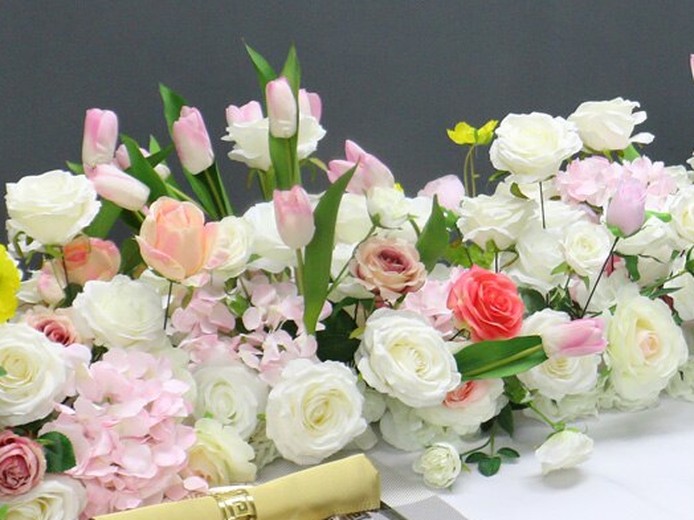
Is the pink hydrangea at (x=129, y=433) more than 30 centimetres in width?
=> Nope.
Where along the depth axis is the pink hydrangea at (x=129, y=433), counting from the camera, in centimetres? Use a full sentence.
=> The pink hydrangea at (x=129, y=433) lies at roughly 173.8 centimetres from the camera.
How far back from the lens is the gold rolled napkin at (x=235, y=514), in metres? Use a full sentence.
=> Relative to the camera, the gold rolled napkin at (x=235, y=514) sits at a depth of 1.714 metres.
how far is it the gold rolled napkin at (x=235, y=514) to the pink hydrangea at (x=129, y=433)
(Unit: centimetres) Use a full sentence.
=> The actual distance between the gold rolled napkin at (x=235, y=514) and the pink hydrangea at (x=129, y=433) is close to 11.6 centimetres.
